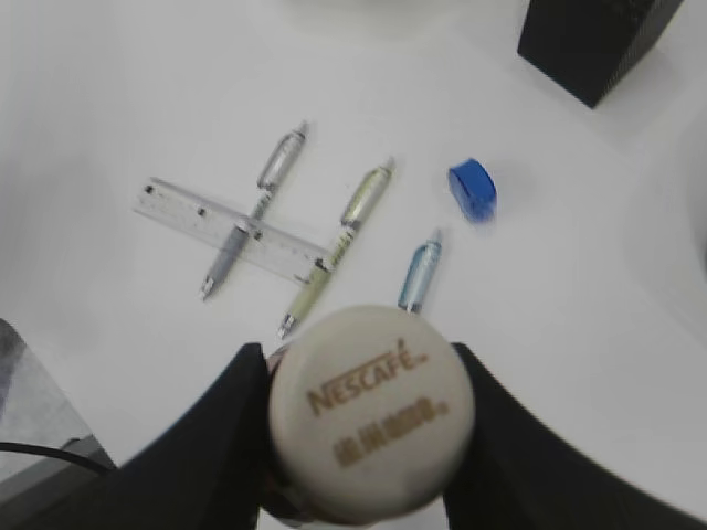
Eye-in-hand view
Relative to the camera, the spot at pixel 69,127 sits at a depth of 44.5 centimetres.
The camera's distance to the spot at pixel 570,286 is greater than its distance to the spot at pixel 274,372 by 25.5 centimetres.
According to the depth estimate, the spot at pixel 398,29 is 43.1 centimetres from the camera.
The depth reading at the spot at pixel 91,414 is 38.1 centimetres.
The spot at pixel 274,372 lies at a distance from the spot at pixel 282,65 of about 37.2 centimetres.
